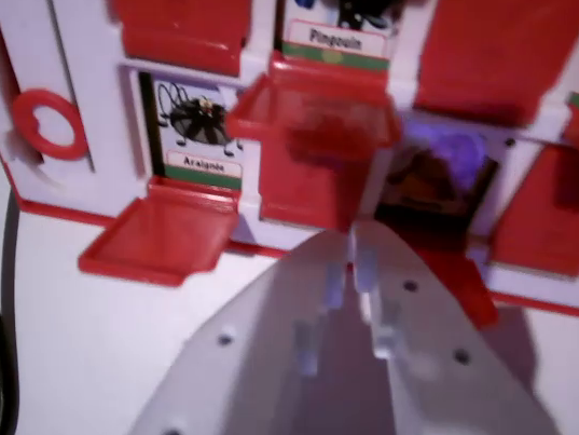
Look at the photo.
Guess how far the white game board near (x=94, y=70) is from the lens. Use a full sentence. The range from the camera to the white game board near (x=94, y=70) is 0.087 metres.
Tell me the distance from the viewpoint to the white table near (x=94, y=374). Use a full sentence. Relative to the camera, the white table near (x=94, y=374) sits at a depth of 0.122 metres.
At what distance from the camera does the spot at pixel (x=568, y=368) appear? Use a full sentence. The camera sees the spot at pixel (x=568, y=368) at a depth of 0.116 metres.
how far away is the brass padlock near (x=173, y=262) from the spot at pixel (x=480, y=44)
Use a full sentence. There isn't a brass padlock in this view.
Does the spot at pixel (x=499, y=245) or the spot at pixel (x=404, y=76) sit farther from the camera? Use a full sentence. Of the pair the spot at pixel (x=499, y=245) and the spot at pixel (x=404, y=76), the one farther out is the spot at pixel (x=499, y=245).
